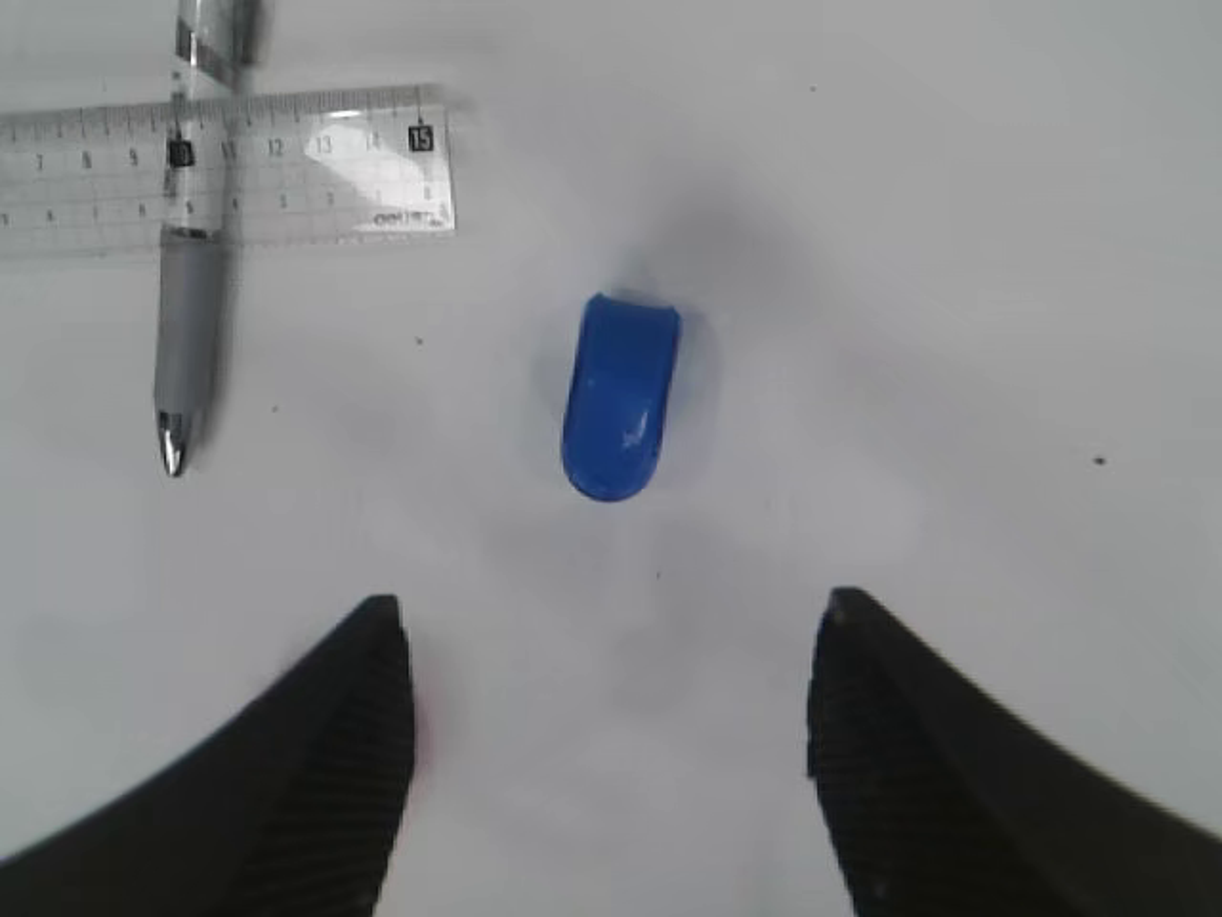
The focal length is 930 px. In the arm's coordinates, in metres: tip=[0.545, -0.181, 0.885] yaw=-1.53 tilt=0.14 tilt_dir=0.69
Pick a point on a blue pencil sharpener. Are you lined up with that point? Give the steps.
Blue pencil sharpener: pixel (621, 400)
Where the gripper would land: (626, 461)
Gap right in the picture ≈ -0.002 m
Gap up in the picture ≈ 0.010 m
Picture right, in the arm's axes = (cos(yaw), sin(yaw)) = (cos(-1.53), sin(-1.53)) = (0.041, -0.999)
Picture up, in the arm's axes = (-sin(yaw), cos(yaw)) = (0.999, 0.041)
Move = gap right × picture right + gap up × picture up = -0.002 × (0.041, -0.999) + 0.010 × (0.999, 0.041) = (0.010, 0.002) m
Goal = tip + move = (0.545, -0.181) + (0.010, 0.002) = (0.555, -0.179) m
Distance to move = √(0.010² + 0.002²) = 0.010 m
Lined up (within 0.02 m)? 0.010 < 0.02, so yes
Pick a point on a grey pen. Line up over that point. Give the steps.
Grey pen: pixel (193, 287)
Where the gripper would land: (626, 461)
Gap right in the picture ≈ -0.094 m
Gap up in the picture ≈ 0.026 m
Picture right, in the arm's axes = (cos(yaw), sin(yaw)) = (cos(-1.53), sin(-1.53)) = (0.041, -0.999)
Picture up, in the arm's axes = (-sin(yaw), cos(yaw)) = (0.999, 0.041)
Move = gap right × picture right + gap up × picture up = -0.094 × (0.041, -0.999) + 0.026 × (0.999, 0.041) = (0.022, 0.095) m
Goal = tip + move = (0.545, -0.181) + (0.022, 0.095) = (0.567, -0.086) m
Distance to move = √(0.022² + 0.095²) = 0.098 m
Lined up already (within 0.02 m)? 0.098 ≥ 0.02, so no
